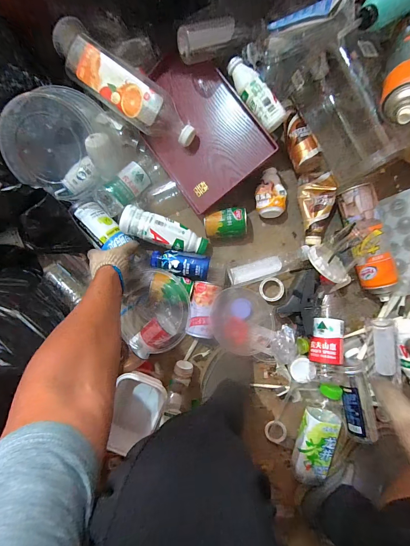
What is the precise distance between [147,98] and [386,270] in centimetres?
57.0

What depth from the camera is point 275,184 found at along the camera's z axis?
591mm

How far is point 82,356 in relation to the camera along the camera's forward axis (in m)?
0.314

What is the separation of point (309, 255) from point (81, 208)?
19.63 inches

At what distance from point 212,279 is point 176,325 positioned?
0.127m

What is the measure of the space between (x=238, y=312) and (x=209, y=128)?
15.65 inches

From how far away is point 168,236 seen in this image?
582 millimetres

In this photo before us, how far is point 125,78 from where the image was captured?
502mm

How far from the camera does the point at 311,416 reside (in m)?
0.543

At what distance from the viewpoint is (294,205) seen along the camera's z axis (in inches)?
24.16

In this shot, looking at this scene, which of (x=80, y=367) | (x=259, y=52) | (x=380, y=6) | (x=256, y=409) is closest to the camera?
(x=80, y=367)

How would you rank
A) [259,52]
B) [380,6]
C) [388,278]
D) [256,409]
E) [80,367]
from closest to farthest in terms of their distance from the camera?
[80,367] → [380,6] → [259,52] → [388,278] → [256,409]

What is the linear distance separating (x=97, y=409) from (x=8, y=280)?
455mm

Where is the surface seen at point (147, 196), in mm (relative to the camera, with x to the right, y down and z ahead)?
(-130, -174, 613)

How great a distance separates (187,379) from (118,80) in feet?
1.997

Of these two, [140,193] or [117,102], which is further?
[140,193]

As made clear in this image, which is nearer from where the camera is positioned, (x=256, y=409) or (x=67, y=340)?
(x=67, y=340)

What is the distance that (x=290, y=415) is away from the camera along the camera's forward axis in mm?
607

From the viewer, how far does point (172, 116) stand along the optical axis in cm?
55.3

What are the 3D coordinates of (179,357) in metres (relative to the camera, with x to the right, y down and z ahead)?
(-0.061, 0.197, 0.631)

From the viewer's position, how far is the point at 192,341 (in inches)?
24.98

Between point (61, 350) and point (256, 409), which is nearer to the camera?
point (61, 350)

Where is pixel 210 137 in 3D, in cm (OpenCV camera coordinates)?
(1.1, -28.1, 56.1)
